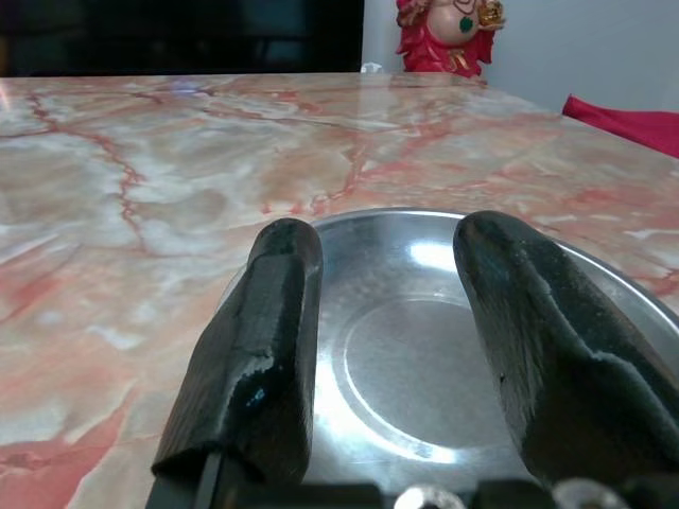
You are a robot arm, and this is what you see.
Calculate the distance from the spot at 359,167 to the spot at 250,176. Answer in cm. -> 10.2 centimetres
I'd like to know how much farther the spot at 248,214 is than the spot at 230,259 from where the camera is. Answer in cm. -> 5.1 centimetres
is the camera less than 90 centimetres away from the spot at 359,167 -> yes
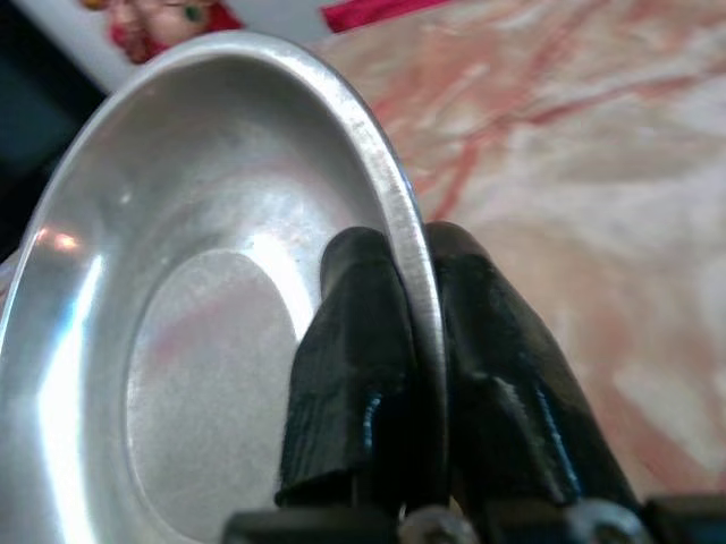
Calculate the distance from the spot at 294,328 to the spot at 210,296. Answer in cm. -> 4.3 centimetres
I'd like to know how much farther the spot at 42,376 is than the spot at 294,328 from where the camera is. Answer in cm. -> 6.1 centimetres
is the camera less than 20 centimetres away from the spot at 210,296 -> yes
